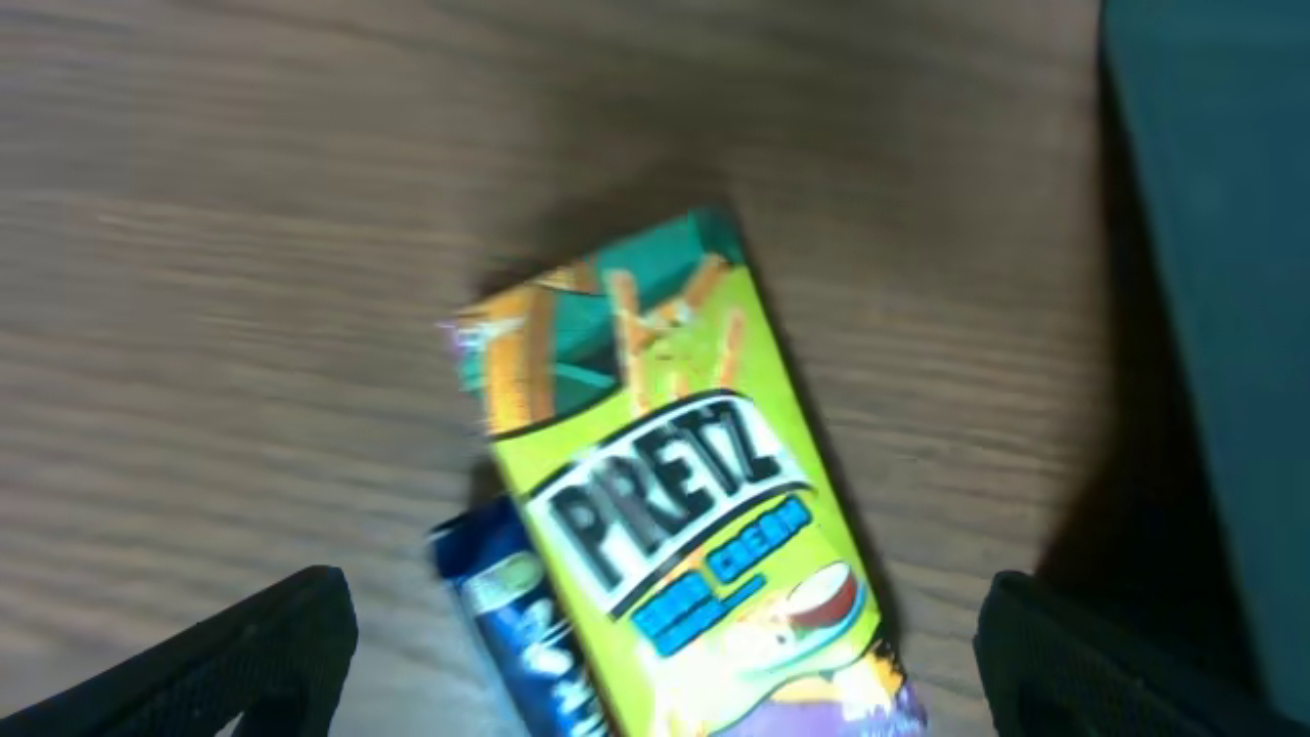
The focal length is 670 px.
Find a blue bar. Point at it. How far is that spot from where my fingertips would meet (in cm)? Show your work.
Where the fingertips would meet: at (653, 604), depth ≈ 9.5 cm
Blue bar: at (514, 639), depth ≈ 17.7 cm
Forward = object depth - fingertip depth = 17.7 - 9.5 = 8.2 cm
Right of the fingertips ≈ -3.8 cm
Down from the fingertips ≈ 3.8 cm
Total distance = sqrt(forward^2 + right^2 + down^2) = sqrt(8.2^2 + (-3.8)^2 + 3.8^2) = 9.8 cm
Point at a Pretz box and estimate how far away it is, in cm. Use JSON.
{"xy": [676, 514], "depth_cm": 16.8}
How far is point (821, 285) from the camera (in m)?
0.196
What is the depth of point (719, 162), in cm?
19.5
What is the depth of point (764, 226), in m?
0.196
